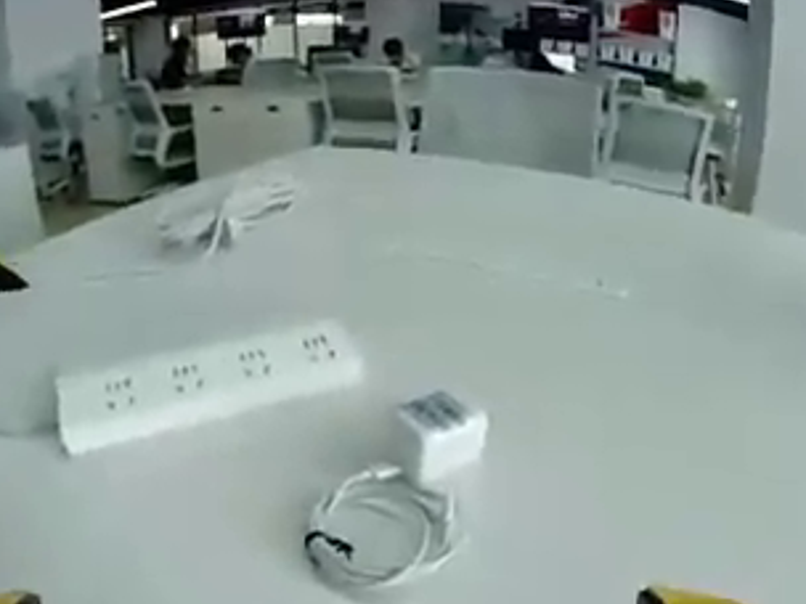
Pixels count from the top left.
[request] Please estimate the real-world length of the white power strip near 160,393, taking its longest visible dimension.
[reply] 19.6 cm
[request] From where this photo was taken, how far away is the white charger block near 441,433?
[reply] 28.4 cm
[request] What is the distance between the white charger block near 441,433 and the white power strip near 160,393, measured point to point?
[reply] 17.2 cm
